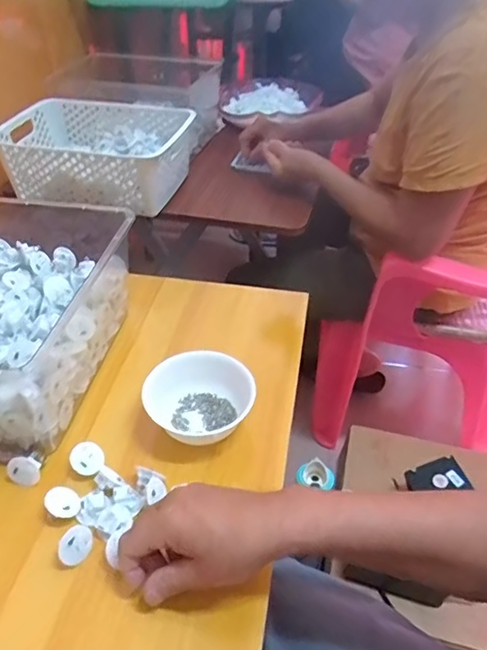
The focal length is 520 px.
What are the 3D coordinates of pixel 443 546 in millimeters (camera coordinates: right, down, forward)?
(140, 156, 370)

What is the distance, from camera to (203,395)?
0.588m

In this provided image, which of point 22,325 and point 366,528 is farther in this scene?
point 22,325

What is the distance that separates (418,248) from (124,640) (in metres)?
0.664

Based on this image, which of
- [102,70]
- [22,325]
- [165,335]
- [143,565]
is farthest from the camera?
[102,70]

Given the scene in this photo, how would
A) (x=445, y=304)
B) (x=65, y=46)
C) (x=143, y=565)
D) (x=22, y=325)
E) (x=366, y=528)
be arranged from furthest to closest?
(x=65, y=46)
(x=445, y=304)
(x=22, y=325)
(x=143, y=565)
(x=366, y=528)

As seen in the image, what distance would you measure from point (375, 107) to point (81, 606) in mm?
945

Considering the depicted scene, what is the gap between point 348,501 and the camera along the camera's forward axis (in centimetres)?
38.7

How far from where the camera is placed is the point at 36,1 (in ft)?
3.541

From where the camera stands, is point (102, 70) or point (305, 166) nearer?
point (305, 166)

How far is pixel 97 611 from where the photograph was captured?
0.419 m

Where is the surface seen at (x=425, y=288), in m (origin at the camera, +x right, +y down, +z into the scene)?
(0.296, -0.059, 0.858)

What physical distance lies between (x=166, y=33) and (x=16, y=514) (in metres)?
1.203

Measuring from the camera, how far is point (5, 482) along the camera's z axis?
0.503 meters

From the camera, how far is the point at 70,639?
404 millimetres

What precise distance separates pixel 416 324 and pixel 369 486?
0.307m

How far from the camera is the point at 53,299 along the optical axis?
63.8 cm

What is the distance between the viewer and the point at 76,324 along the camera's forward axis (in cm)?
57.7

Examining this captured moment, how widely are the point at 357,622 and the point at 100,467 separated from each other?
288 millimetres

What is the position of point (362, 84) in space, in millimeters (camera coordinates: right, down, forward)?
(331, -670, 1462)

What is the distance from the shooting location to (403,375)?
1359 mm

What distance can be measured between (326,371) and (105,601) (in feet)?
2.292
